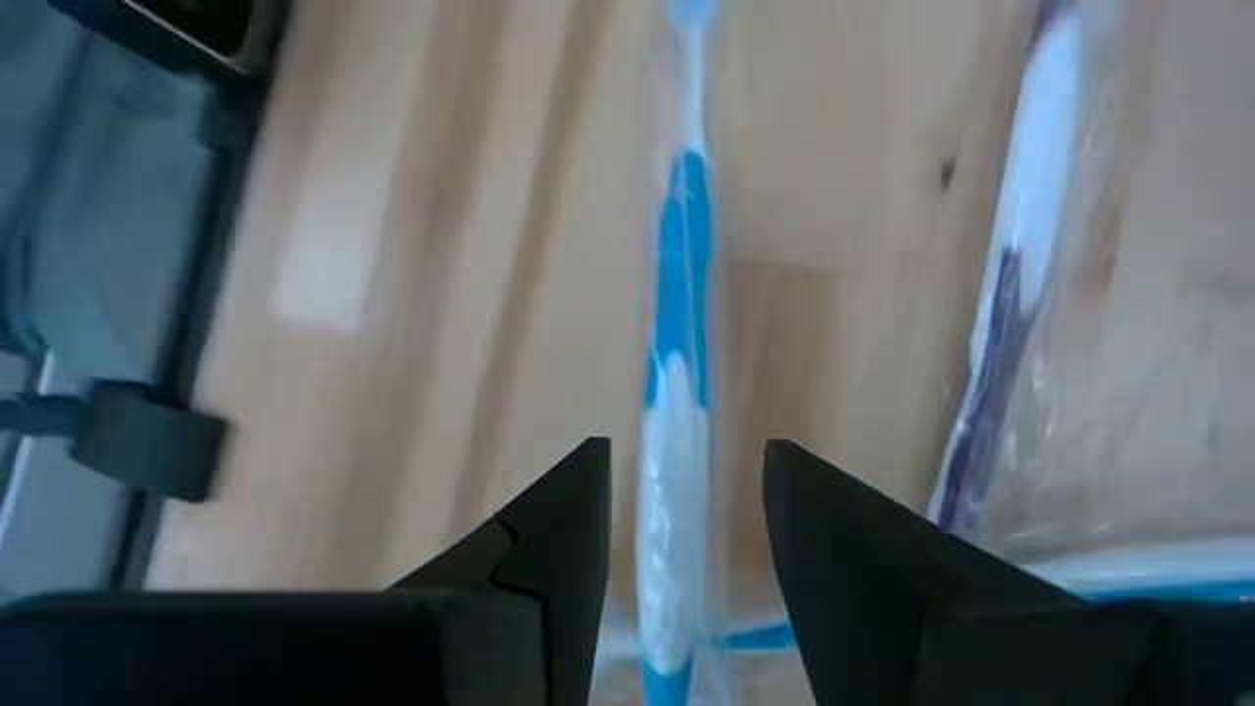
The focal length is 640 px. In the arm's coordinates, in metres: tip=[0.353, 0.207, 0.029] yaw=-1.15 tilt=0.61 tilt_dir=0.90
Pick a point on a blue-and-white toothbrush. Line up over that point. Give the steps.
Blue-and-white toothbrush: pixel (677, 420)
Spot straight below the gripper: (721, 463)
Error right in the picture: about -0.008 m
Error up in the picture: about 0.009 m
Picture right, in the arm's axes = (cos(yaw), sin(yaw)) = (cos(-1.15), sin(-1.15)) = (0.408, -0.913)
Picture up, in the arm's axes = (-sin(yaw), cos(yaw)) = (0.913, 0.408)
Move = error right * picture right + error up * picture up = -0.008 * (0.408, -0.913) + 0.009 * (0.913, 0.408) = (0.005, 0.011) m
Goal = tip + move = (0.353, 0.207) + (0.005, 0.011) = (0.358, 0.218) m
Distance to move = sqrt(0.005^2 + 0.011^2) = 0.012 m
Already lined up (within 0.02 m)? 0.012 < 0.02, so yes
